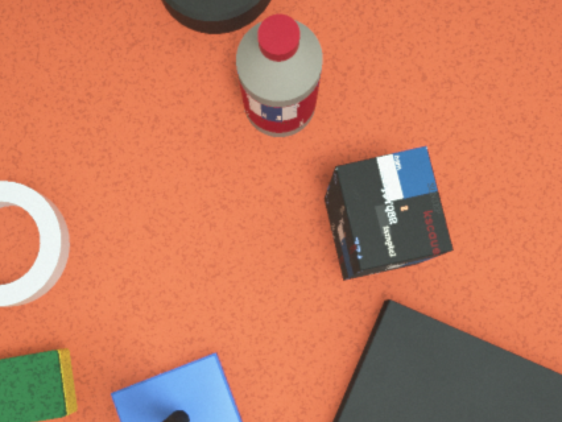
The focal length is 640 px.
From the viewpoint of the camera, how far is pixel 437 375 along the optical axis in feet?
1.750

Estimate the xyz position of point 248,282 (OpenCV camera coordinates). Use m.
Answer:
(-0.030, 0.066, 0.578)

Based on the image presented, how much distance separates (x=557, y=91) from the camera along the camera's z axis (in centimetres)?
60.6

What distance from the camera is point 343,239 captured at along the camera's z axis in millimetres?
508

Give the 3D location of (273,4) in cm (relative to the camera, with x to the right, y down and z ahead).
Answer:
(-0.8, -19.5, 62.1)

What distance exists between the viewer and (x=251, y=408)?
560 millimetres

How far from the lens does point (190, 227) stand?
587 millimetres

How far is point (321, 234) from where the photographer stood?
23.05 inches

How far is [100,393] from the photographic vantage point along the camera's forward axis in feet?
1.845

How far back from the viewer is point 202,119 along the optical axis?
0.603 meters

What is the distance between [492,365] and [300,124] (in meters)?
0.263

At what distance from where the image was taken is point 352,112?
604mm

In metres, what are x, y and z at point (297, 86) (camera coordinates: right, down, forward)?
(0.012, -0.094, 0.494)
